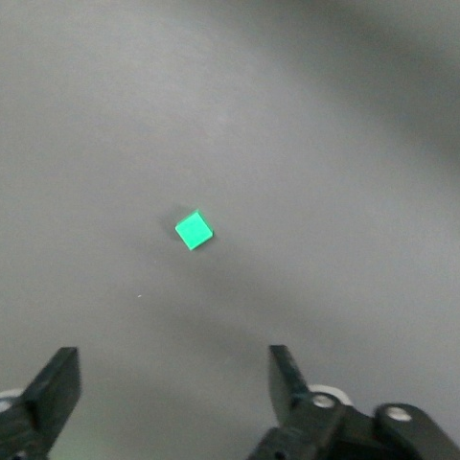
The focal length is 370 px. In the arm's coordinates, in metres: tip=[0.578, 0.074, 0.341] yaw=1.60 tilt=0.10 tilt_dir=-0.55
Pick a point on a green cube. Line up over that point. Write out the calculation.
Green cube: pixel (194, 229)
Spot straight below the gripper: (203, 238)
Gap right in the image: about -0.013 m
Gap up in the image: about 0.011 m
Image right, in the arm's axes = (cos(yaw), sin(yaw)) = (cos(1.60), sin(1.60)) = (-0.029, 1.000)
Image up, in the arm's axes = (-sin(yaw), cos(yaw)) = (-1.000, -0.029)
Move = gap right * image right + gap up * image up = -0.013 * (-0.029, 1.000) + 0.011 * (-1.000, -0.029) = (-0.011, -0.013) m
Goal = tip + move = (0.578, 0.074) + (-0.011, -0.013) = (0.567, 0.061) m
Length of the move = sqrt((-0.011)^2 + (-0.013)^2) = 0.017 m
Lined up already (within 0.02 m)? 0.017 < 0.02, so yes
